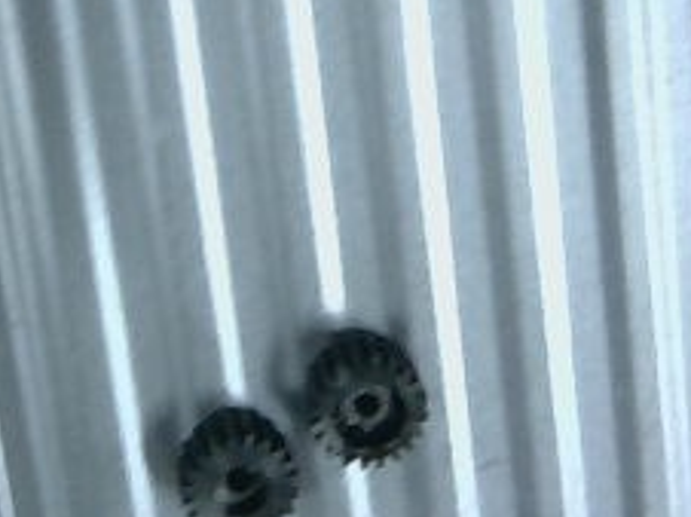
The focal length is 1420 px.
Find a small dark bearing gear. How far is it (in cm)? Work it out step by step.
Position in the image: (236, 469)
Edges: (180, 495), (289, 454)
Span in pixels = √((289 - 180)² + (495 - 454)²) = 116 px
Real span ≈ 2.1 cm
Distance = focal length × real span / span in pixels = 1420 × 2.1 / 116 = 25.7 cm
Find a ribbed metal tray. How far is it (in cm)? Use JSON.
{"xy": [591, 56], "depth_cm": 25.6}
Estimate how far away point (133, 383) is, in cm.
26.6
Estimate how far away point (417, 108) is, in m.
0.257
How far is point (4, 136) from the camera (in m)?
0.254
